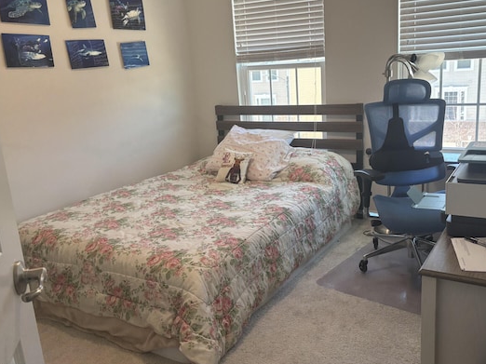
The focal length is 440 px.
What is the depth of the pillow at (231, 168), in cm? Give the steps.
Endpoints: (237, 151), (228, 182)
True size ≈ 26.3 cm
Size in pixels = √((237 − 228)² + (182 − 151)²) = 32 px
Distance from the camera = focal length × true size ÷ size in pixels = 440 × 26.3 ÷ 32 = 361.6 cm
